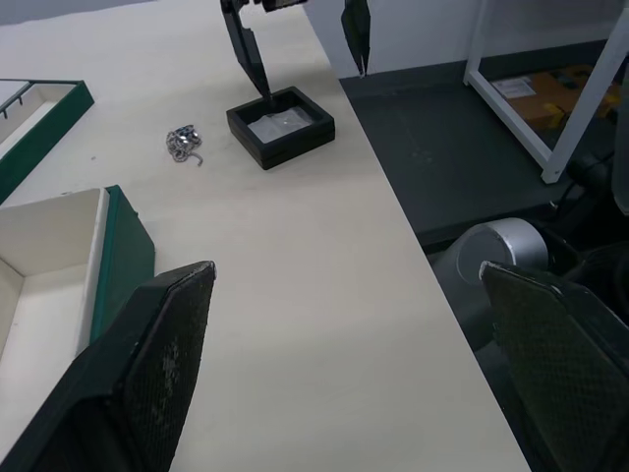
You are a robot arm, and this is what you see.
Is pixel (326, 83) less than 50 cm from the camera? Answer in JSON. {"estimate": true}
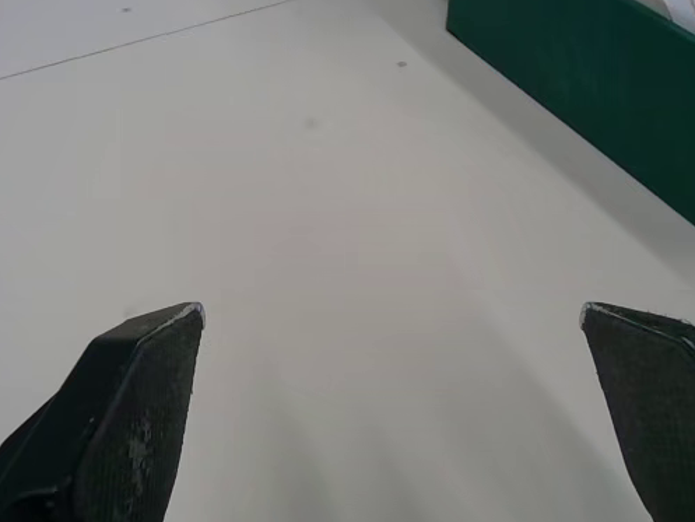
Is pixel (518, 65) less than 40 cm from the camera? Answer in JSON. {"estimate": true}
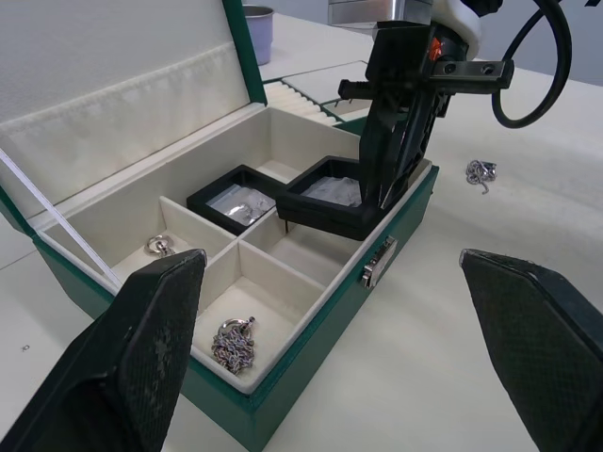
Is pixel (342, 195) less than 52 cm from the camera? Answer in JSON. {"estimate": true}
